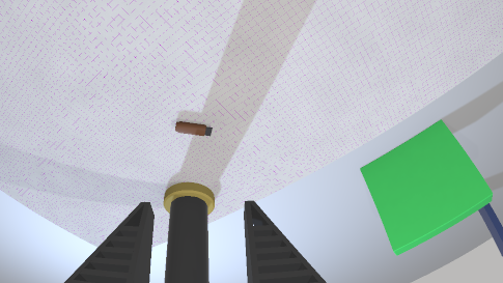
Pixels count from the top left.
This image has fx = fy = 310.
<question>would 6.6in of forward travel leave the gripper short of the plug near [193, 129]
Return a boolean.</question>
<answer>True</answer>
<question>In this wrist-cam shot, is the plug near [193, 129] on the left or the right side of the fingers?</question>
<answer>Left, as far as I can tell.</answer>
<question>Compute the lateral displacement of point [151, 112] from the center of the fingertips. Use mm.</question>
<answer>Around 79mm left.</answer>
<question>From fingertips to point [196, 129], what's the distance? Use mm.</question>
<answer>roughly 303mm</answer>
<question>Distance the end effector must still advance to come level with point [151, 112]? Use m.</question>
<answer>It's 0.257m.</answer>
